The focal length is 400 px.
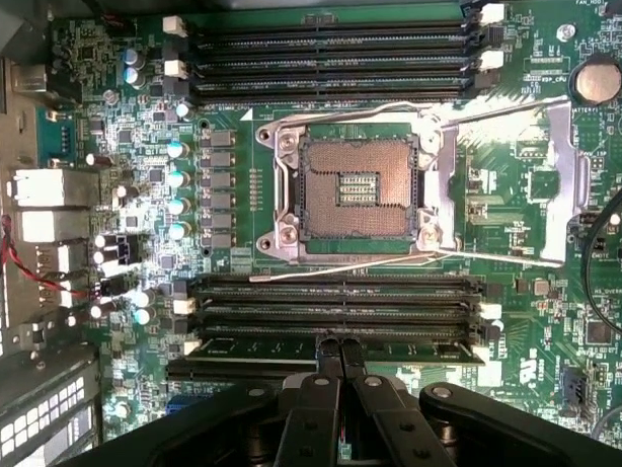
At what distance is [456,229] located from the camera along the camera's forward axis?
7.85 inches

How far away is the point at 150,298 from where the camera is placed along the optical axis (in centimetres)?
20.8

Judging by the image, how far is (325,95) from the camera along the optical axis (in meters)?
0.196

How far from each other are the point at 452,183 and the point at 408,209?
25 millimetres

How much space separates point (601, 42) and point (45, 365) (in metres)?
0.312

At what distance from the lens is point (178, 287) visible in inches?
7.57

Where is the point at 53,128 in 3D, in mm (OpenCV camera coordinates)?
(-134, -55, 205)

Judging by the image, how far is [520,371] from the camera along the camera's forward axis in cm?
20.1

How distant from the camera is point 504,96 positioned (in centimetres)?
19.2

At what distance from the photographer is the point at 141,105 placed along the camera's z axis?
8.16 inches

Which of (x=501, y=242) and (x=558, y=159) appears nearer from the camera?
(x=558, y=159)

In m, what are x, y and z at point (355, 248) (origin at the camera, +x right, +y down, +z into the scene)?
(0.022, 0.008, 0.202)

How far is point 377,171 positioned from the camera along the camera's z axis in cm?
19.8

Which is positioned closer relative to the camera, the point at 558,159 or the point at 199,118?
the point at 558,159

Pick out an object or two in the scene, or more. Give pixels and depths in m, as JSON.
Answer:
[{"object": "ram", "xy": [279, 348], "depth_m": 0.192}, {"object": "motherboard", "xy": [533, 322], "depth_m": 0.199}, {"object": "open CPU socket", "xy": [358, 189], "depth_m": 0.201}]

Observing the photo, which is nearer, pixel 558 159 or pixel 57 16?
pixel 558 159

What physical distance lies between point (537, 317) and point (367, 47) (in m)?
0.159

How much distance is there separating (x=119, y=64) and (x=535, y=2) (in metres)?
0.210
